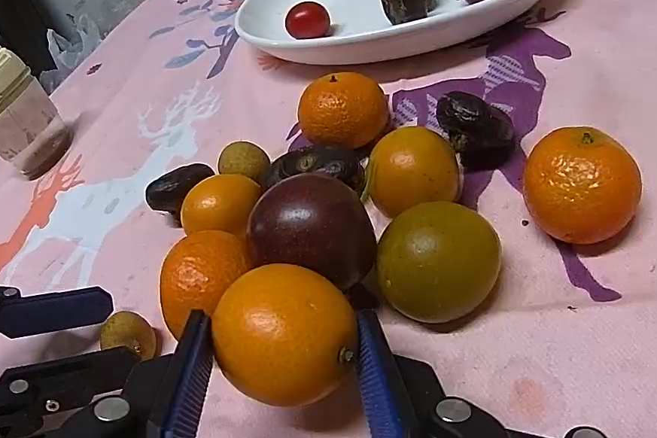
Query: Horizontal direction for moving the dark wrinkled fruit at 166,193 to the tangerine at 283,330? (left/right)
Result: right
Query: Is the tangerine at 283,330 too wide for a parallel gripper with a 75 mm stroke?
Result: no
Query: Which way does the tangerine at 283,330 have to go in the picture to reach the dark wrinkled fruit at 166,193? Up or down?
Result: up
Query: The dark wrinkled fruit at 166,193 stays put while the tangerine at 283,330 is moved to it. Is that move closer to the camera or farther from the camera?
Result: farther
